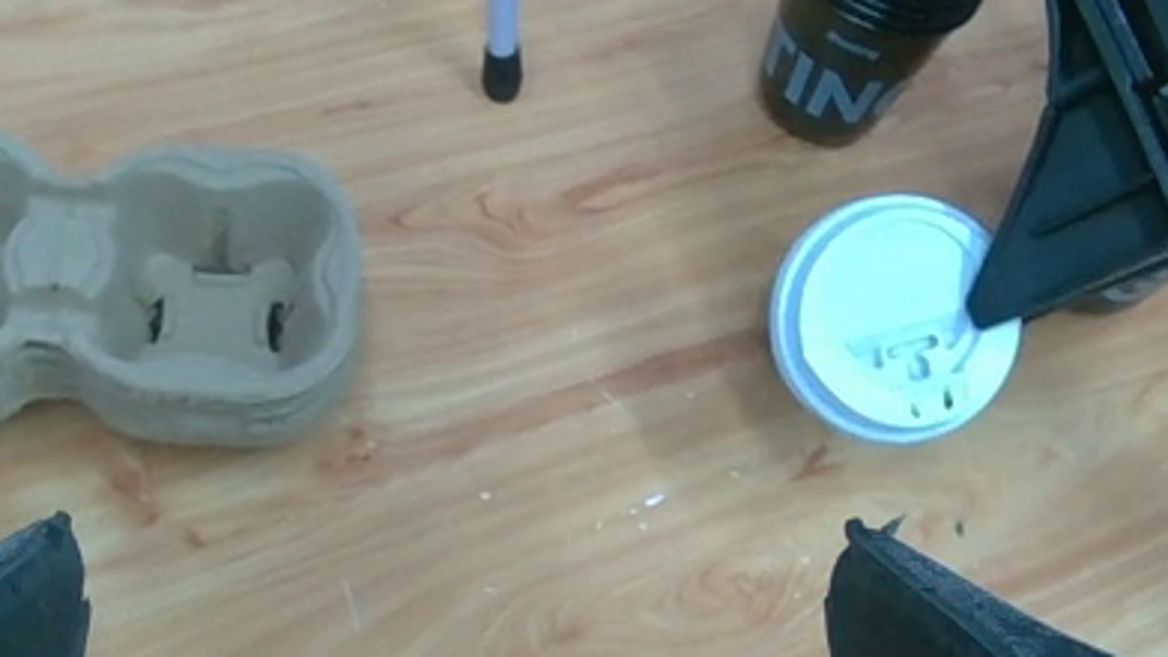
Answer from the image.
The real-world width of the white lid at (888, 359) is close to 7.1 centimeters.
The vector from the white lid at (888, 359) to the cup at (852, 37) has a length of 17.8 centimeters.
For the white lid at (888, 359) versus the cup at (852, 37), the deeper object is the cup.
